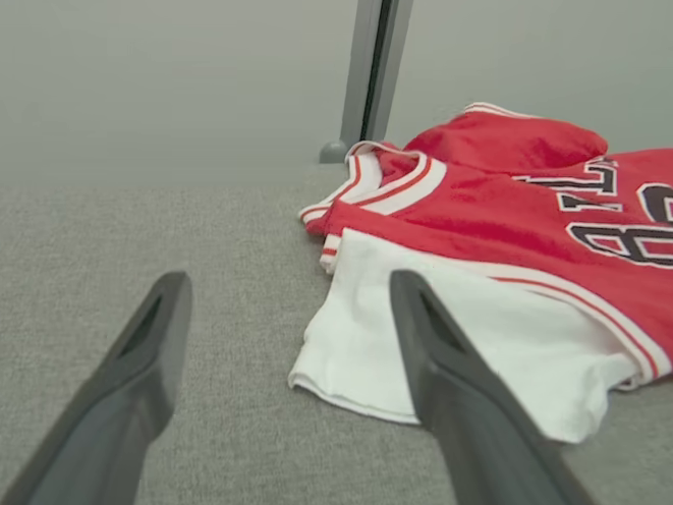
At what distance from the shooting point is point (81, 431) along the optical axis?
66 millimetres

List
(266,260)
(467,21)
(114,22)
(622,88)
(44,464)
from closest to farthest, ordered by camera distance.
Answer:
1. (44,464)
2. (266,260)
3. (114,22)
4. (467,21)
5. (622,88)

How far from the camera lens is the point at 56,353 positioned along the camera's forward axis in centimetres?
19.4

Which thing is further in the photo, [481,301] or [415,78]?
[415,78]

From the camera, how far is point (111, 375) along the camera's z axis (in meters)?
0.075

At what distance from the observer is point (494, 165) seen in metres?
0.346

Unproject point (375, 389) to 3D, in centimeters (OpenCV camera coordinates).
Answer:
(1.5, 5.2, 19.2)

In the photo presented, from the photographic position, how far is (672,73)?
0.746 metres

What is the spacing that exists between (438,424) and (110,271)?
0.668 feet

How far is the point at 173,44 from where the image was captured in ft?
1.901

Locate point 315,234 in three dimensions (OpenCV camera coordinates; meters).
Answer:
(-0.011, -0.010, 0.282)

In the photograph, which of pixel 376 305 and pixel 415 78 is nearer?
pixel 376 305

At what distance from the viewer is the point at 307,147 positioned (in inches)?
27.61

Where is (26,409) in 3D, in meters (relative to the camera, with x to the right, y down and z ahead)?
(-0.111, 0.057, 0.173)

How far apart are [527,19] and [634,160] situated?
383 millimetres

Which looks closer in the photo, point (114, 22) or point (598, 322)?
point (598, 322)

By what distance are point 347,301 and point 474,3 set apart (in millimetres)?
549

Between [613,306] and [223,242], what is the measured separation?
0.187 m

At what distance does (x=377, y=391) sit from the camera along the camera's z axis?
192mm

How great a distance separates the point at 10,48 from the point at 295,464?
59.8cm

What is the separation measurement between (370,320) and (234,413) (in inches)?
2.73

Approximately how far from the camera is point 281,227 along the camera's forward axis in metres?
0.290

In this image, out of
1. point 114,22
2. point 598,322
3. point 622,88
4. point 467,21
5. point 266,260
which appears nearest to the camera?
point 598,322
